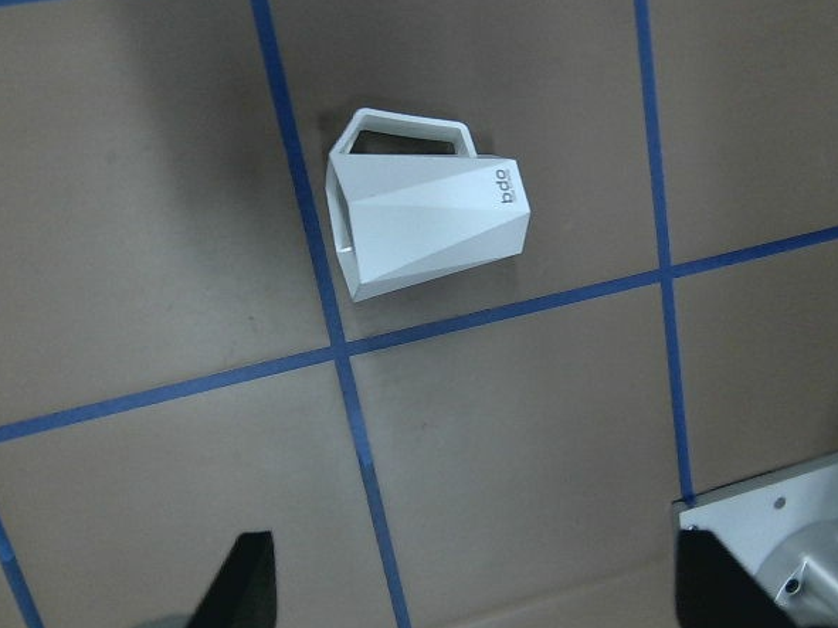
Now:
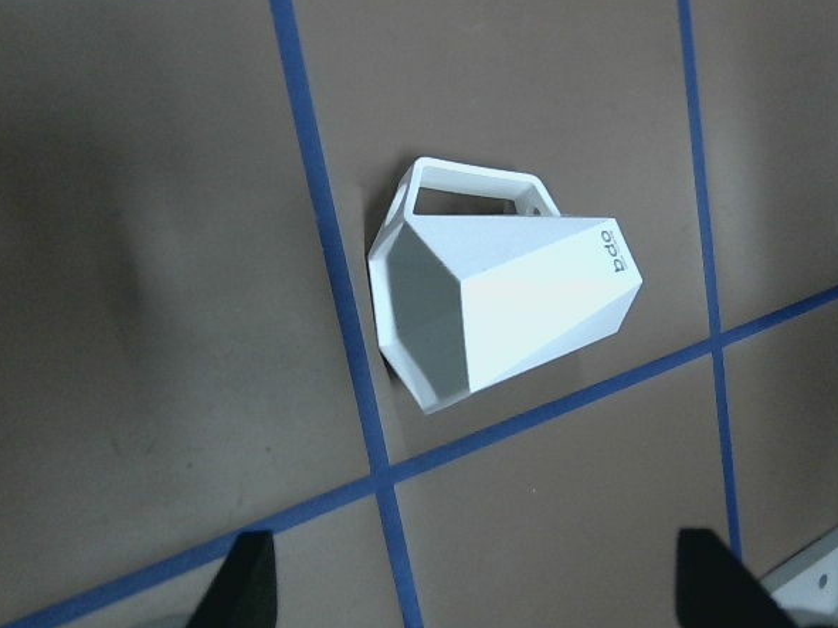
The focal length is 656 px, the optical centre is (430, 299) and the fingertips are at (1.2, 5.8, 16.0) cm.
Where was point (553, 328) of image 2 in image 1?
[436, 245]
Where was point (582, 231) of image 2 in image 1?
[478, 169]
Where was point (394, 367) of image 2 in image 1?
[341, 267]
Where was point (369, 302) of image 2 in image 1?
[327, 220]
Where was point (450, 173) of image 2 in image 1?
[388, 120]
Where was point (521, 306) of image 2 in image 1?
[404, 225]
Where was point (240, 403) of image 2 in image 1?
[229, 283]
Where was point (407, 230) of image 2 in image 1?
[331, 164]
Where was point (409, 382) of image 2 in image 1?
[346, 278]
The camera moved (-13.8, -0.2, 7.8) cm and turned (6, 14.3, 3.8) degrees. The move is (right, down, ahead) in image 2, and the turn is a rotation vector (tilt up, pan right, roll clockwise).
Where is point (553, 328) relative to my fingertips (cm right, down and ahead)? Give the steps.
Same point in image 1: (436, 245)
Lens distortion: small
With the camera's turn undone = (436, 245) rotated by (-6, -14.3, -3.8) degrees = (268, 319)
Parallax in x = 268 - 553 = -285 px
Pixels from centre = 268 - 430 = -162 px
Depth = (focal length · move right - pixels from centre · move ahead) / parallax = (656 · (-13.8) - (-162) · 7.8) / (-285) = (-9052.8 - (-1263.6)) / (-285) = -7789.2 / (-285) = 27.3 cm
Right of the camera = (x - centre x) · depth / focal length = (553 - 430) · 27.3 / 656 = 5.1 cm
Down from the camera = (y - centre y) · depth / focal length = (328 - 299) · 27.3 / 656 = 1.2 cm
Offset = (right, down, depth) - fingertips = (5.1, 1.2, 27.3) - (1.2, 5.8, 16.0) = (3.9, -4.6, 11.3) cm
Would the fingertips close on that exact spot? no
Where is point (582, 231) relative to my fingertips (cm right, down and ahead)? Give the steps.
Same point in image 1: (478, 169)
Lens distortion: small
With the camera's turn undone = (478, 169) rotated by (-6, -14.3, -3.8) degrees = (307, 241)
Parallax in x = 307 - 582 = -275 px
Pixels from centre = 307 - 430 = -123 px
Depth = (focal length · move right - pixels from centre · move ahead) / parallax = (656 · (-13.8) - (-123) · 7.8) / (-275) = (-9052.8 - (-959.4)) / (-275) = -8093.4 / (-275) = 29.4 cm
Right of the camera = (x - centre x) · depth / focal length = (582 - 430) · 29.4 / 656 = 6.8 cm
Down from the camera = (y - centre y) · depth / focal length = (231 - 299) · 29.4 / 656 = -3.0 cm
Offset = (right, down, depth) - fingertips = (6.8, -3.0, 29.4) - (1.2, 5.8, 16.0) = (5.6, -8.8, 13.4) cm
Would the fingertips close on that exact spot? no
